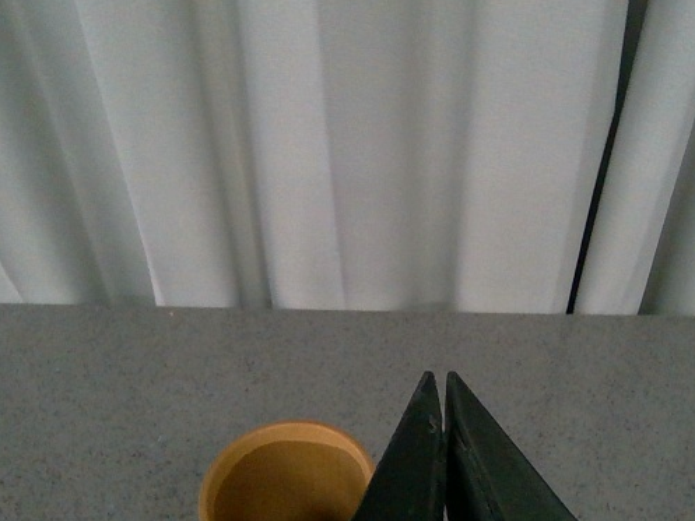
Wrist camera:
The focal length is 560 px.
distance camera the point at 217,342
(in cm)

Looks like 54.1 cm.

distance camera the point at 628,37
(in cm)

Looks like 44.8 cm.

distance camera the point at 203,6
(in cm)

Looks like 45.8 cm.

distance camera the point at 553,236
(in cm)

Looks like 51.3 cm.

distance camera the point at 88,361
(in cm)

Looks like 52.5 cm.

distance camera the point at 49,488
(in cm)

Looks like 41.0 cm.

